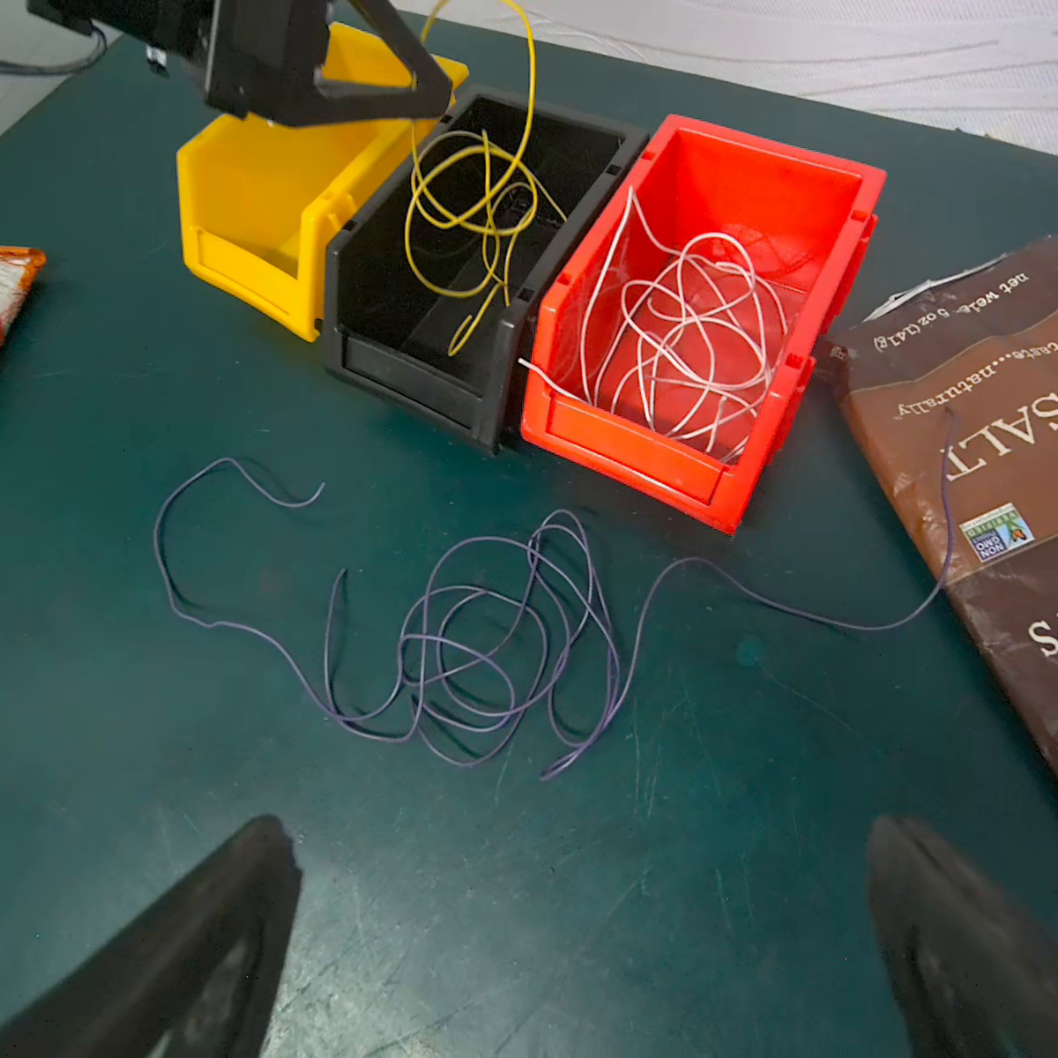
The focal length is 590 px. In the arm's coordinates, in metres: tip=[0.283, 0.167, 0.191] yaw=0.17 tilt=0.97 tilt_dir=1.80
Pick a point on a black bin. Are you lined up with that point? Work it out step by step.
Black bin: pixel (391, 324)
Where the gripper would land if lowered straight down: (614, 863)
Offset right in the picture ~ -0.130 m
Offset up in the picture ~ 0.270 m
Picture right, in the arm's axes = (cos(yaw), sin(yaw)) = (cos(0.17), sin(0.17)) = (0.986, 0.169)
Picture up, in the arm's axes = (-sin(yaw), cos(yaw)) = (-0.169, 0.986)
Move = offset right * picture right + offset up * picture up = -0.130 * (0.986, 0.169) + 0.270 * (-0.169, 0.986) = (-0.174, 0.244) m
Goal = tip + move = (0.283, 0.167) + (-0.174, 0.244) = (0.109, 0.411) m
Length of the move = sqrt((-0.174)**2 + 0.244**2) = 0.300 m
Lined up (within 0.02 m)? 0.300 >= 0.02, so no
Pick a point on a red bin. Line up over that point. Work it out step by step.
Red bin: pixel (791, 200)
Where the gripper would land if lowered straight down: (614, 863)
Offset right in the picture ~ 0.108 m
Offset up in the picture ~ 0.306 m
Picture right, in the arm's axes = (cos(yaw), sin(yaw)) = (cos(0.17), sin(0.17)) = (0.986, 0.169)
Picture up, in the arm's axes = (-sin(yaw), cos(yaw)) = (-0.169, 0.986)
Move = offset right * picture right + offset up * picture up = 0.108 * (0.986, 0.169) + 0.306 * (-0.169, 0.986) = (0.055, 0.320) m
Goal = tip + move = (0.283, 0.167) + (0.055, 0.320) = (0.338, 0.487) m
Length of the move = sqrt(0.055**2 + 0.320**2) = 0.325 m
Lined up already (within 0.02 m)? 0.325 >= 0.02, so no
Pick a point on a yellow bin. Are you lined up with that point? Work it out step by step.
Yellow bin: pixel (273, 185)
Where the gripper would land if lowered straight down: (614, 863)
Offset right in the picture ~ -0.218 m
Offset up in the picture ~ 0.368 m
Picture right, in the arm's axes = (cos(yaw), sin(yaw)) = (cos(0.17), sin(0.17)) = (0.986, 0.169)
Picture up, in the arm's axes = (-sin(yaw), cos(yaw)) = (-0.169, 0.986)
Move = offset right * picture right + offset up * picture up = -0.218 * (0.986, 0.169) + 0.368 * (-0.169, 0.986) = (-0.277, 0.326) m
Goal = tip + move = (0.283, 0.167) + (-0.277, 0.326) = (0.006, 0.493) m
Length of the move = sqrt((-0.277)**2 + 0.326**2) = 0.428 m
Lined up (within 0.02 m)? 0.428 >= 0.02, so no
